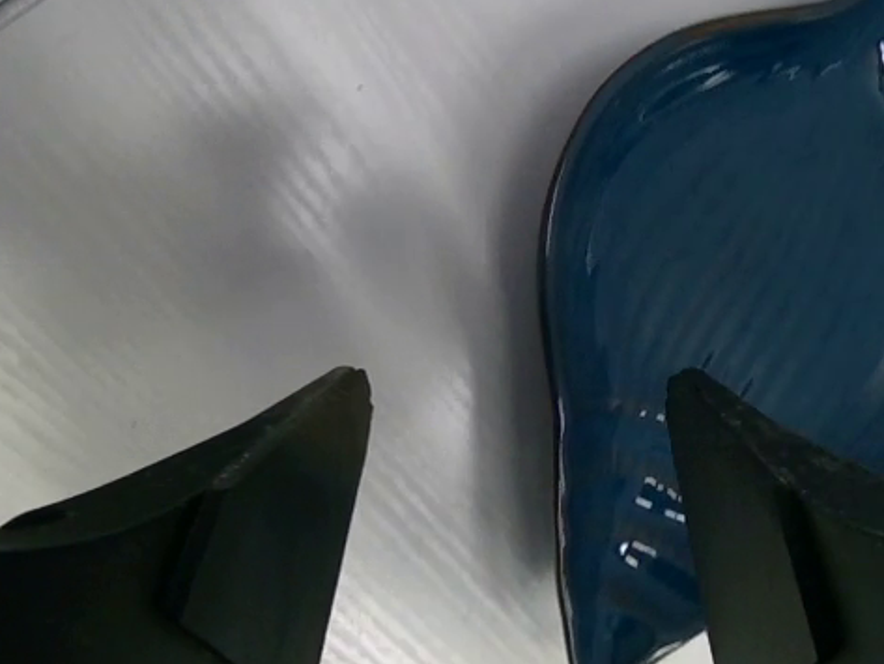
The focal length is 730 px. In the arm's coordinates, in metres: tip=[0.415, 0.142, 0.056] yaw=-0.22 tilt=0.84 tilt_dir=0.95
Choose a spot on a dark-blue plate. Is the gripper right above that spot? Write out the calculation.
Dark-blue plate: pixel (791, 210)
Where the gripper would land: (464, 353)
Error right in the picture ≈ 0.094 m
Error up in the picture ≈ 0.034 m
Picture right, in the arm's axes = (cos(yaw), sin(yaw)) = (cos(-0.22), sin(-0.22)) = (0.976, -0.218)
Picture up, in the arm's axes = (-sin(yaw), cos(yaw)) = (0.218, 0.976)
Move = error right × picture right + error up × picture up = 0.094 × (0.976, -0.218) + 0.034 × (0.218, 0.976) = (0.099, 0.013) m
Target = tip + move = (0.415, 0.142) + (0.099, 0.013) = (0.514, 0.155) m
Length of the move = √(0.099² + 0.013²) = 0.100 m
Lined up (within 0.02 m)? 0.100 ≥ 0.02, so no
